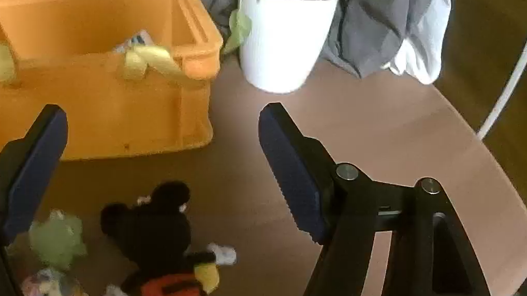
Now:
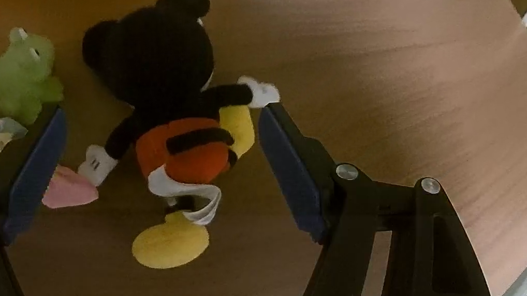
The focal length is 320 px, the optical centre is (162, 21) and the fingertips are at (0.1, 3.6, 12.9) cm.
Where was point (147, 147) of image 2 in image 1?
[148, 290]
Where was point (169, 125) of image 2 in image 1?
[162, 278]
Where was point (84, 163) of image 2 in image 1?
[105, 295]
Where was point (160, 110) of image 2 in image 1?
[156, 267]
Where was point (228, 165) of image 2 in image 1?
out of view
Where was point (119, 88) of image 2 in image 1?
[128, 250]
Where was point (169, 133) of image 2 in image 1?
[162, 283]
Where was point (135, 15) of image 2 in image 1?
[138, 207]
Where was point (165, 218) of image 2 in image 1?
out of view
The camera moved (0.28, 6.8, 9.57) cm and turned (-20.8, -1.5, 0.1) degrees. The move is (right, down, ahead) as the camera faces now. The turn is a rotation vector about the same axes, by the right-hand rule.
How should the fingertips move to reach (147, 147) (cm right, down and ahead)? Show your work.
In image 1: (148, 290)
Lens distortion: too large to triangulate
Estimated depth ~ 13.6 cm
Right of the camera ~ -0.6 cm
Down from the camera ~ 5.7 cm
From the fingertips = (right, down, depth) - fingertips = (-0.6, 5.7, 13.6) - (0.1, 3.6, 12.9) = (-0.7, 2.1, 0.7) cm
Would the fingertips close on that exact spot? no
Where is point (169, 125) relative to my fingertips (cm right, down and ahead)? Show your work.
In image 1: (162, 278)
Lens distortion: too large to triangulate
Estimated depth ~ 13.8 cm
Right of the camera ~ 0.4 cm
Down from the camera ~ 4.7 cm
From the fingertips = (right, down, depth) - fingertips = (0.4, 4.7, 13.8) - (0.1, 3.6, 12.9) = (0.3, 1.1, 0.9) cm
Would the fingertips close on that exact spot? maybe
